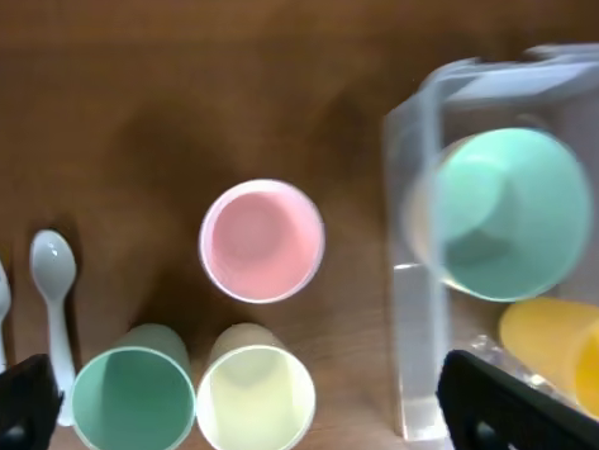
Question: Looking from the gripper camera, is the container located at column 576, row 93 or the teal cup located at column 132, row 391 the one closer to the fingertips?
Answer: teal cup

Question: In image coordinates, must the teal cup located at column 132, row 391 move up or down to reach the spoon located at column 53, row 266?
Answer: up

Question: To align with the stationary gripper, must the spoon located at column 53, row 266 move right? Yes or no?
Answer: Yes

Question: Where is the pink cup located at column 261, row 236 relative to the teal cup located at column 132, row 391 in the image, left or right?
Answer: right

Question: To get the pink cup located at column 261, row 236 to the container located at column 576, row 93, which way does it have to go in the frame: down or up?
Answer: up

